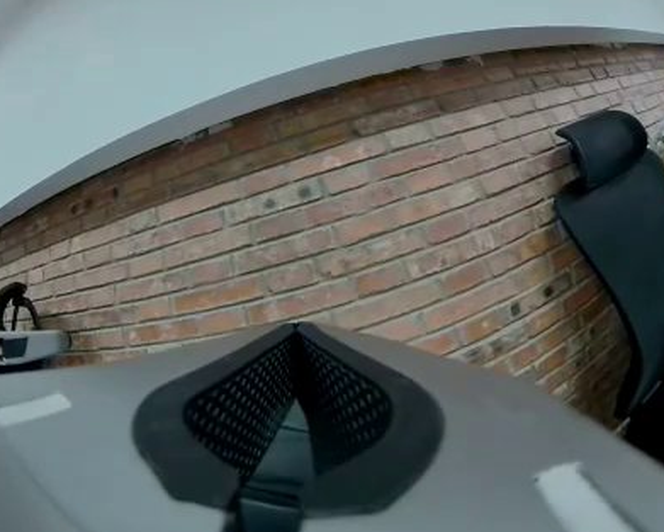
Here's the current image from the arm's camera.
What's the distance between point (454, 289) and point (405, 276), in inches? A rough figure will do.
About 5 inches
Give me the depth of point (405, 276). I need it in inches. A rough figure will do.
About 22 inches
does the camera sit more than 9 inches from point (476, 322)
Yep
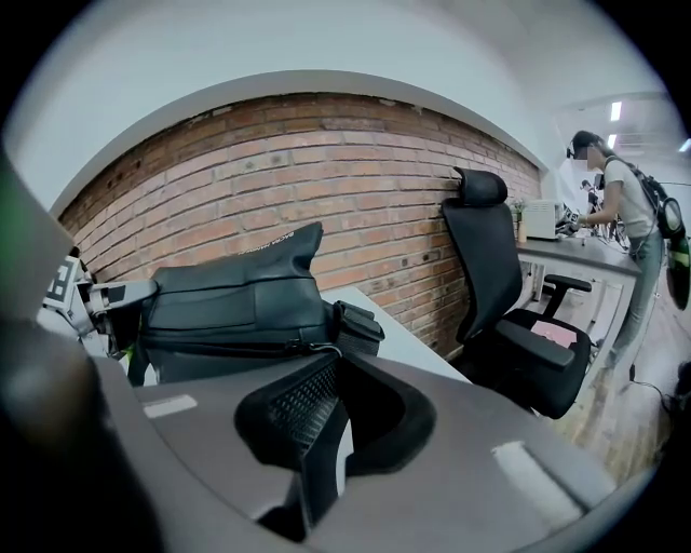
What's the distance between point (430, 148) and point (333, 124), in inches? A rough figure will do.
About 16 inches
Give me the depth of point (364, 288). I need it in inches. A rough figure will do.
About 22 inches
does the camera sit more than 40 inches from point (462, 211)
Nope
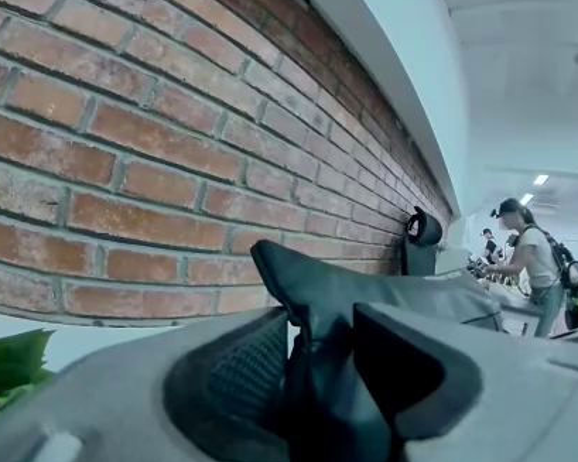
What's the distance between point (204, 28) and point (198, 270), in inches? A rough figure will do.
About 15 inches
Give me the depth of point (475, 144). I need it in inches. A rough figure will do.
About 73 inches
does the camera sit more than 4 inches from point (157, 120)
Yep
